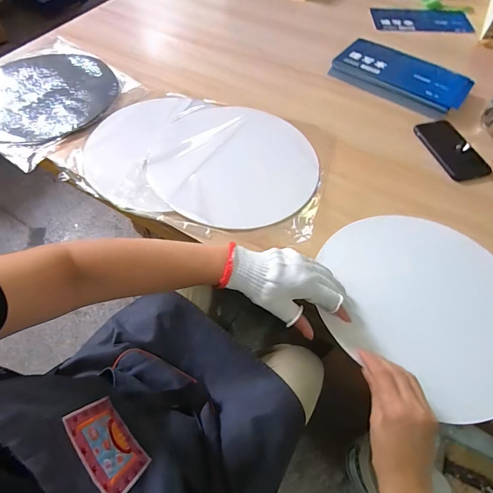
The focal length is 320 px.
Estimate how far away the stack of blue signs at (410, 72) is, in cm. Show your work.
Endpoints: (338, 54), (462, 103)
Real span ≈ 28.8 cm
Apparent span = √((462 − 338)² + (103 − 54)²) = 133 px
Distance = focal length × real span ÷ apparent span = 320 × 28.8 ÷ 133 = 69.3 cm
